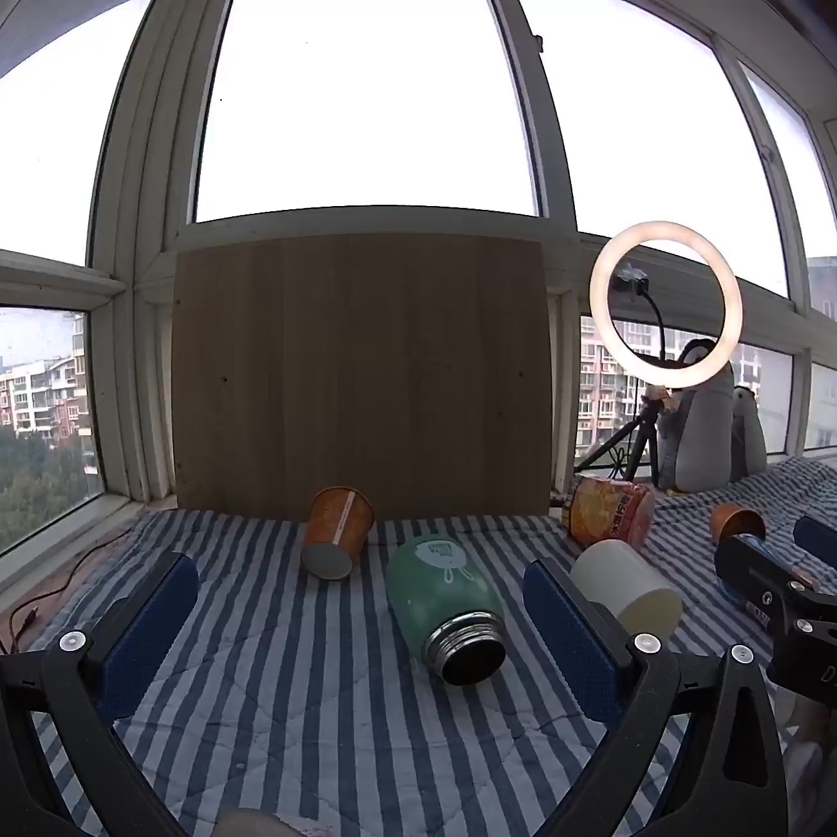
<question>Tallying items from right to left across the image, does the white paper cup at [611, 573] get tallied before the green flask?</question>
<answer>yes</answer>
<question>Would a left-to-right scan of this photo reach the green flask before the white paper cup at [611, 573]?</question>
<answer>yes</answer>
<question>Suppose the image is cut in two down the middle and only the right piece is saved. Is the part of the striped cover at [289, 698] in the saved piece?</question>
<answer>no</answer>
